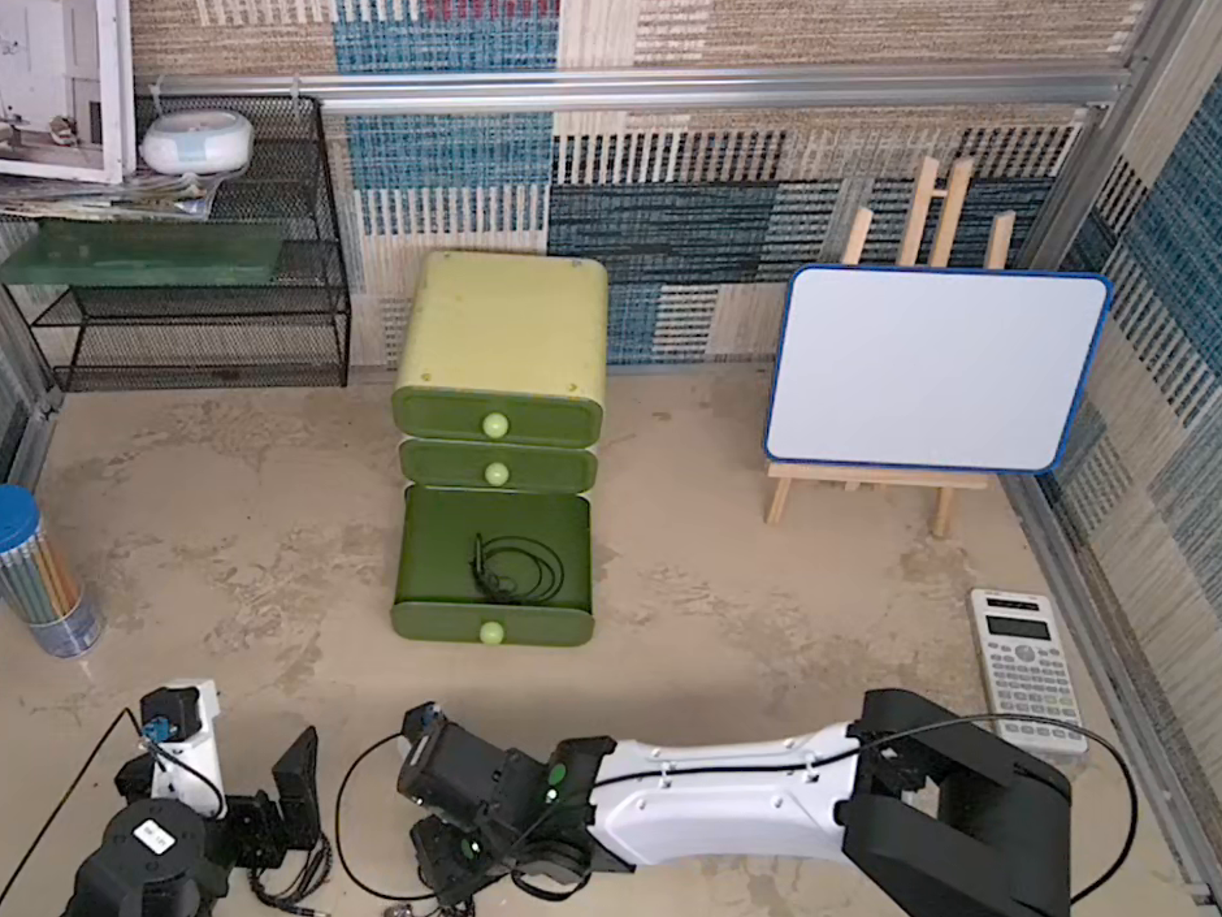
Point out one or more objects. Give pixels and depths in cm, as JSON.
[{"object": "top green drawer", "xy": [450, 416], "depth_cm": 92.3}, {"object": "middle green drawer", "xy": [453, 462], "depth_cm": 98.3}, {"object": "blue framed whiteboard", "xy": [891, 366], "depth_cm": 98.6}, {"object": "black wire mesh shelf", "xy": [215, 277], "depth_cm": 95.5}, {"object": "green tray on shelf", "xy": [138, 259], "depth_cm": 95.1}, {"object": "green drawer cabinet", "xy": [497, 399], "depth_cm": 92.5}]
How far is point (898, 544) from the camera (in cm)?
107.3
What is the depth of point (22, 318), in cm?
100.8
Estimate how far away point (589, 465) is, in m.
0.976
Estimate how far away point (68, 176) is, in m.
0.850
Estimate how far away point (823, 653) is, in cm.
98.7
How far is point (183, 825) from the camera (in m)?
0.575
